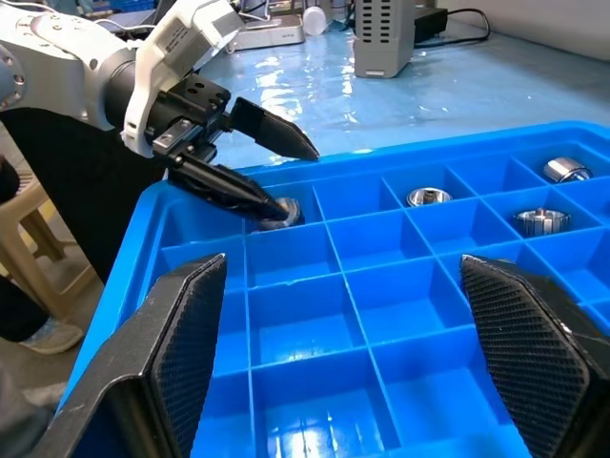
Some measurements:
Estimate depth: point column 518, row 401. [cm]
It's roughly 8cm from the lens.
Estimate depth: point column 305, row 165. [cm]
It's roughly 27cm from the lens.
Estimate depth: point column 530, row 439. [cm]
It's roughly 7cm from the lens.
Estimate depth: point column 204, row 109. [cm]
It's roughly 24cm from the lens.
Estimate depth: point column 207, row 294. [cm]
It's roughly 9cm from the lens.
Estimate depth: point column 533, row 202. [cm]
It's roughly 25cm from the lens.
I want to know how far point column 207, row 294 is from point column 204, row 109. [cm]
Roughly 19cm.
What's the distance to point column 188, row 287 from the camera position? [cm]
8cm or so.
